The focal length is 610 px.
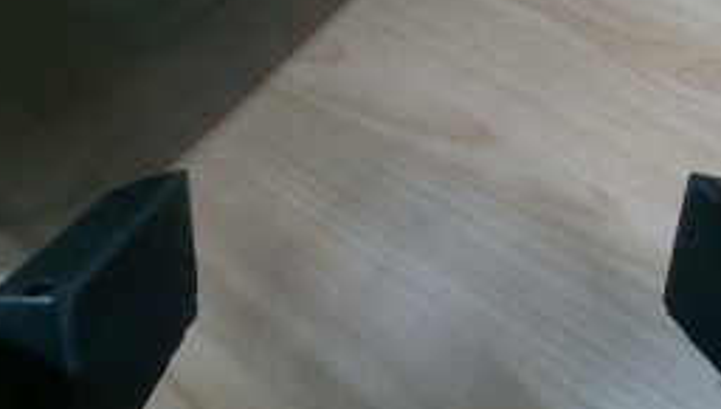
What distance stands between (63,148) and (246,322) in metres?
0.070

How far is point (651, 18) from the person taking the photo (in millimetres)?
186

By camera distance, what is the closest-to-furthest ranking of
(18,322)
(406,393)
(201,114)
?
(18,322), (406,393), (201,114)

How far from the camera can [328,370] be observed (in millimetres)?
131

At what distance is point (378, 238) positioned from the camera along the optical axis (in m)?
0.147

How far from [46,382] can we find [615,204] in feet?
0.431

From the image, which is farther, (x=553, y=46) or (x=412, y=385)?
(x=553, y=46)

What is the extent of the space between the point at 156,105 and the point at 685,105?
147 mm

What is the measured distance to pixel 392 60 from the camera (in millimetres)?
176

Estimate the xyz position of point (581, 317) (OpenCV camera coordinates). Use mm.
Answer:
(49, 25, 137)

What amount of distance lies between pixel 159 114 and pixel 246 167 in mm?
31

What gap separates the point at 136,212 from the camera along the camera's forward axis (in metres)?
0.078

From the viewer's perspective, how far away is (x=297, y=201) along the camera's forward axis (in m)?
0.152

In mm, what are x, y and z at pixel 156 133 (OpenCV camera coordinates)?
(-54, -19, 162)

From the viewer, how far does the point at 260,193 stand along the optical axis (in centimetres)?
15.3

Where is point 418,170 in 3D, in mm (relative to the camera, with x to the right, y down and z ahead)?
(15, -9, 157)

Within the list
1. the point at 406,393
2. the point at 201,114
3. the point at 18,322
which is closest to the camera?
the point at 18,322

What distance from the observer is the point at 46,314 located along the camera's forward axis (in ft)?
0.203

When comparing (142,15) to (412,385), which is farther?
(142,15)

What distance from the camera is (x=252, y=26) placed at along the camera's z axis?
182 mm

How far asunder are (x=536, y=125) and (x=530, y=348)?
62 millimetres

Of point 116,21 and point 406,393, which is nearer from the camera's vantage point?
point 406,393
